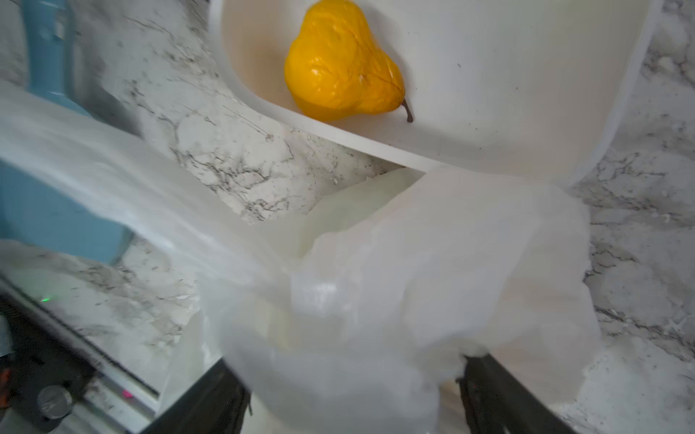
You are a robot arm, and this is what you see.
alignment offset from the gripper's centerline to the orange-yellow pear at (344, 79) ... left by 0.5 cm; up by 9.1 cm
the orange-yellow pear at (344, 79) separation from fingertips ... 14.3 cm
